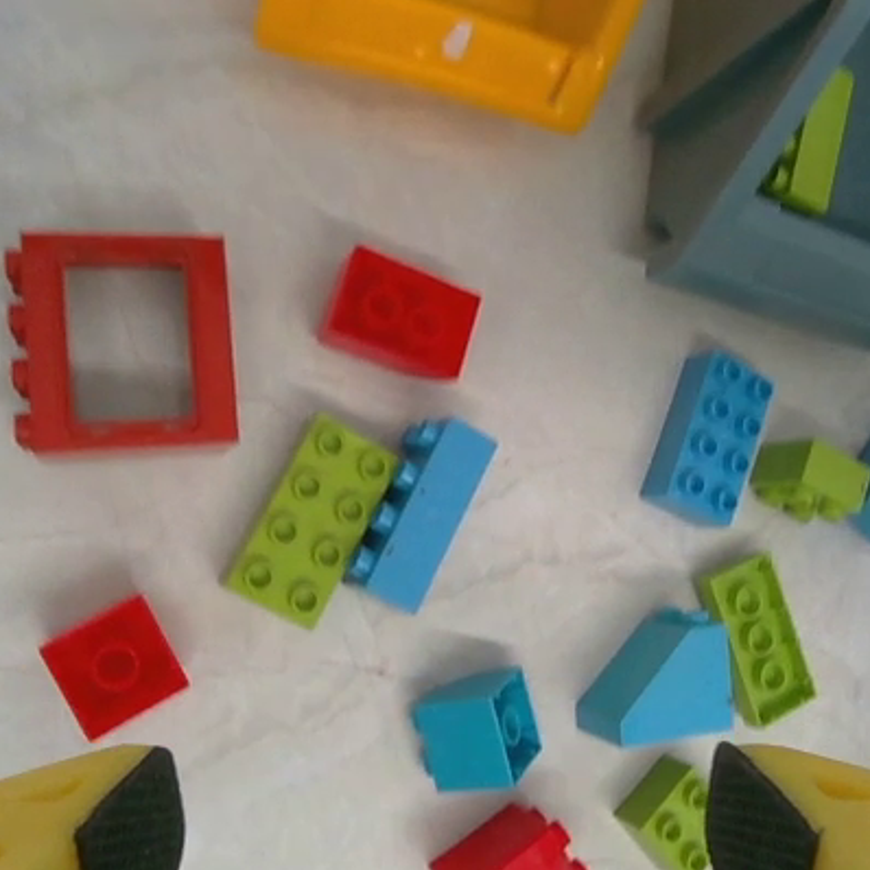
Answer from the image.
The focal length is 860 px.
If each object's y is its pixel distance from the top edge of the image, which is nearer zero, the small blue cube located at 477,726 or the hollow red square?
[A] the small blue cube
[B] the hollow red square
Answer:
[B] the hollow red square
Would a block dropped immediately to the image-right of the small blue cube located at 477,726 crowd the space between the small blue cube located at 477,726 and the hollow red square?
[A] no
[B] yes
Answer:
[A] no
Taking min over x of the image's centre point and the hollow red square, which would be picked, the object or the centre?
[A] the object
[B] the centre
Answer:
[A] the object
